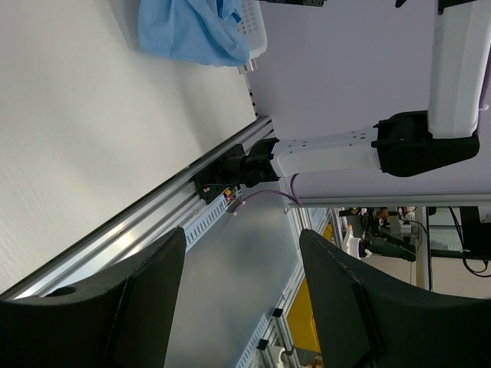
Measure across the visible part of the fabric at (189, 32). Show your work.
True size ≈ 17.3 cm
Edges: (139, 32), (239, 32)
Size in the image = 239 − 139 = 100 px
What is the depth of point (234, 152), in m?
0.712
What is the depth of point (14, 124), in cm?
34.2
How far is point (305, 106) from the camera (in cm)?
84.6
